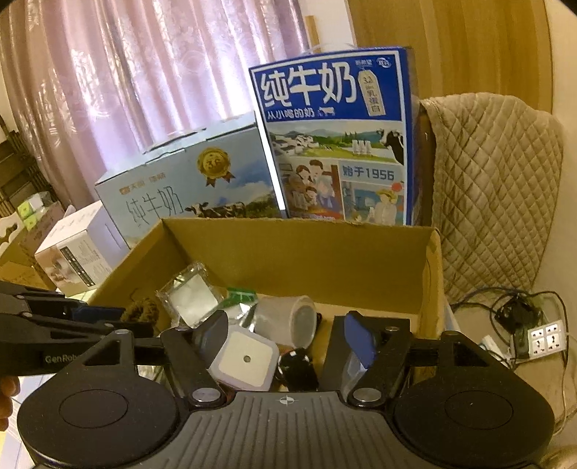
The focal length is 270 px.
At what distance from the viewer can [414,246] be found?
0.23m

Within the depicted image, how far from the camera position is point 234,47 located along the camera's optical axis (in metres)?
1.01

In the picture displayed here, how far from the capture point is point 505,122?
0.37 m

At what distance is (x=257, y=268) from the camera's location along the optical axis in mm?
339

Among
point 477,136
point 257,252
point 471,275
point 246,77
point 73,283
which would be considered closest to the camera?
point 257,252

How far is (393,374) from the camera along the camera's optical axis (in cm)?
6.4

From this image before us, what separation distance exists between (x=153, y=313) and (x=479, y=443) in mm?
242

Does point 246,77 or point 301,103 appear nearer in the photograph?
point 301,103

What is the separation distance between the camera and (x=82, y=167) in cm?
126.6

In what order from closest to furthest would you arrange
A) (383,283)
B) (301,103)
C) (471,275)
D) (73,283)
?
(383,283) → (301,103) → (73,283) → (471,275)

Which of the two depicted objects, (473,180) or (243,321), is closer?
(243,321)

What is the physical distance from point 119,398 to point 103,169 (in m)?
1.67

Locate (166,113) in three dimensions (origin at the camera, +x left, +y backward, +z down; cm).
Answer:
(60.1, -116.9, -60.8)

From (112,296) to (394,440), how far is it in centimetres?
32.8

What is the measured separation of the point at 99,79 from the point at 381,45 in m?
1.38

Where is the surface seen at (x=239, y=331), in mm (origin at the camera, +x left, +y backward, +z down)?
(51, -272, 101)

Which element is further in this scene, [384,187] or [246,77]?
[246,77]

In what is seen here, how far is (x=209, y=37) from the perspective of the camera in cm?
98.1

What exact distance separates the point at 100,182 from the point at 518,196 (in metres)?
0.80

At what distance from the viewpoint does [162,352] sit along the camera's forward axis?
0.08 m

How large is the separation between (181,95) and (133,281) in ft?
3.73

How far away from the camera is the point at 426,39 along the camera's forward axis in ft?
1.12

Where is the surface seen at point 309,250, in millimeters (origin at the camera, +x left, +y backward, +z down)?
(-22, -286, 17)
